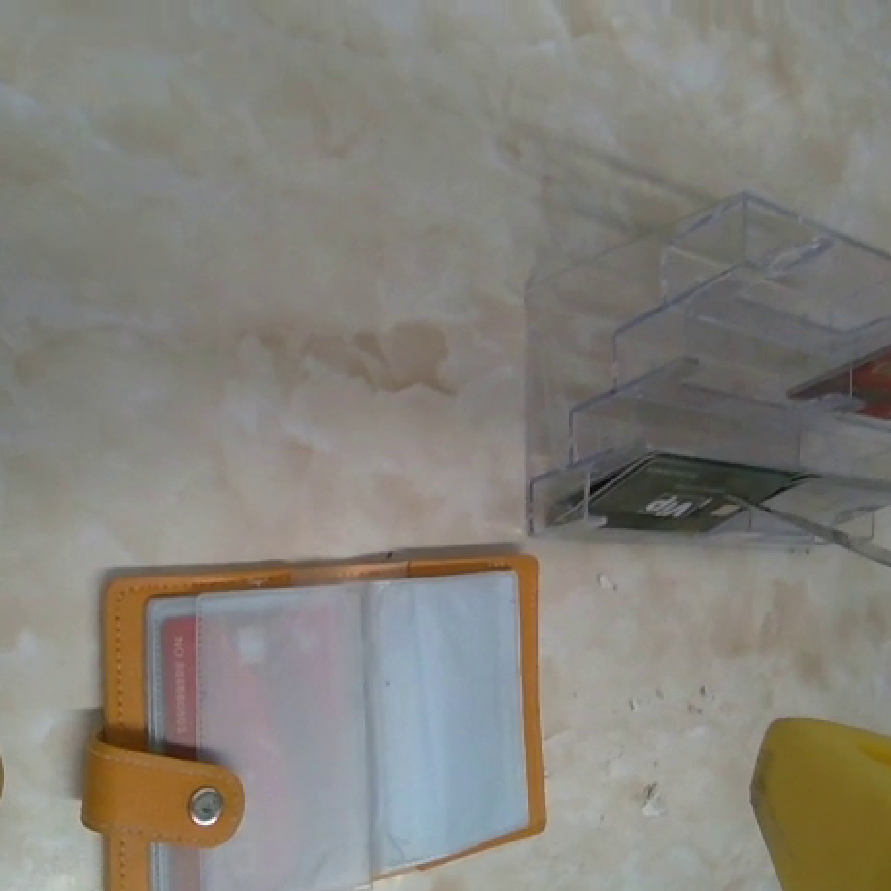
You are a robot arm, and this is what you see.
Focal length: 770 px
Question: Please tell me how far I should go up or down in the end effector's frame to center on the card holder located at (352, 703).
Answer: 10.1 cm down

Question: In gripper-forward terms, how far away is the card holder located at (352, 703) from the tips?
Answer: 11.7 cm

